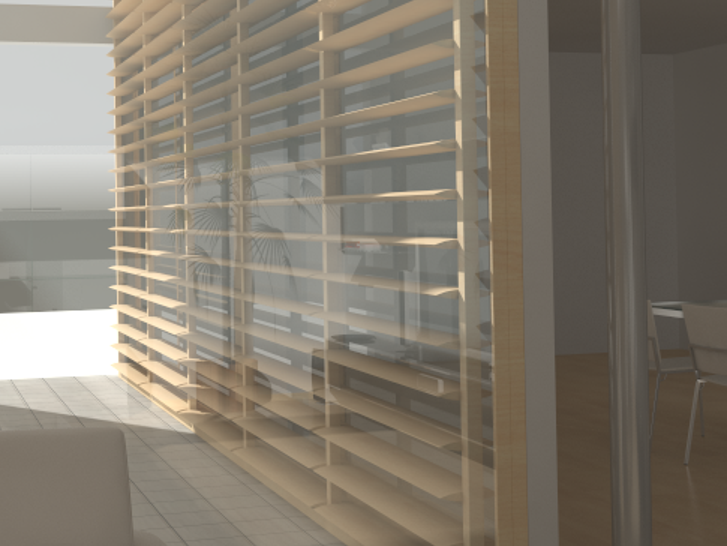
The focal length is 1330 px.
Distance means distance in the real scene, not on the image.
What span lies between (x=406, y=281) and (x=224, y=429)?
27.1 inches

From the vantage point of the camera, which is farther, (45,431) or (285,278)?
(285,278)

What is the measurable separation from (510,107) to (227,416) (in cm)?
125

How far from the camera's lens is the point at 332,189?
3.85m

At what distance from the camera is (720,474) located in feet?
21.7

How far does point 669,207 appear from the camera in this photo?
12319mm

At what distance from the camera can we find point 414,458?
396cm

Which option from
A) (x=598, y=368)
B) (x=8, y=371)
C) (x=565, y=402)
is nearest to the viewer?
(x=8, y=371)

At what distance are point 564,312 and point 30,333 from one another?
8.84 m

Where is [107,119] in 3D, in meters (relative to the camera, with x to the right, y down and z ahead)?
(-0.71, -0.42, 3.62)

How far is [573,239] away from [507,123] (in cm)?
812

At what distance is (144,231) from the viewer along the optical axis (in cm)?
367

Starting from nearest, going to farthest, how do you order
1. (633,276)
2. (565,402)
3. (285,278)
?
(285,278)
(633,276)
(565,402)

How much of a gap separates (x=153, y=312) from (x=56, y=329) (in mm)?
271

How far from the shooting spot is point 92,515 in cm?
278

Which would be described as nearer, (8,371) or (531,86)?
(8,371)

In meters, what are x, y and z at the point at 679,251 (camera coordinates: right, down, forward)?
(2.89, -0.21, 12.32)

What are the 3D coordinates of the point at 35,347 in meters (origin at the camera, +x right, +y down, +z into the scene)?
(-0.89, 0.20, 3.58)

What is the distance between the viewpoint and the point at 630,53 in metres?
4.08

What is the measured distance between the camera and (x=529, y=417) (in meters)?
4.08

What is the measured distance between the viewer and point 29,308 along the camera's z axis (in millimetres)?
3575

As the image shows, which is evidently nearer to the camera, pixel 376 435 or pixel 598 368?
pixel 376 435

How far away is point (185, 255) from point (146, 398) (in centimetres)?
41
